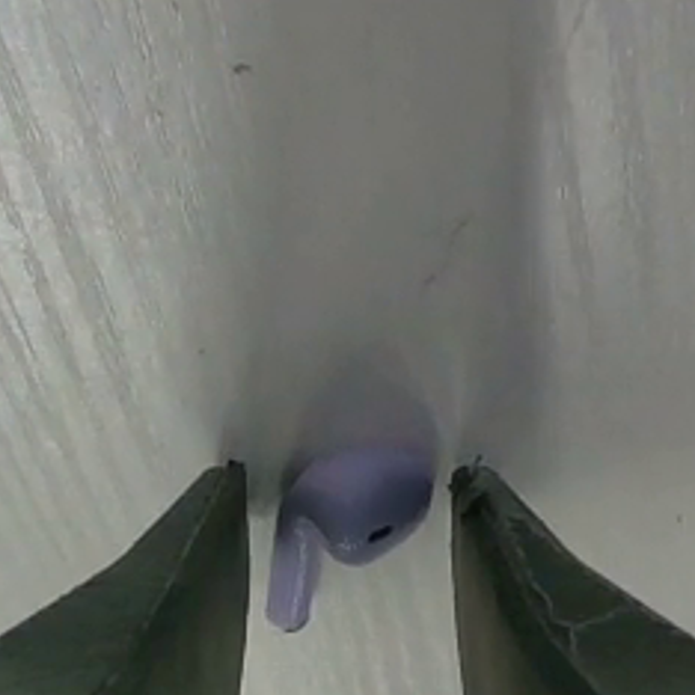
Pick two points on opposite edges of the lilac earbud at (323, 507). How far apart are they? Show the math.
Physical span ≈ 1.4 cm
Opposite edges: (296, 475), (367, 559)
Apparent span = √((367 − 296)² + (559 − 475)²) = 110 px
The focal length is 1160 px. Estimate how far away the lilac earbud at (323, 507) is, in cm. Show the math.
Depth = focal length × physical span ÷ apparent span = 1160 × 1.4 ÷ 110 = 14.8 cm
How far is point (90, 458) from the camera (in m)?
0.15
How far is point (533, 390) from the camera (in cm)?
14.6
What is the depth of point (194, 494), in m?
0.13
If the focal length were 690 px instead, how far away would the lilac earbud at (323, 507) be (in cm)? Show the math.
Depth = focal length × physical span ÷ apparent span = 690 × 1.4 ÷ 110 = 8.8 cm
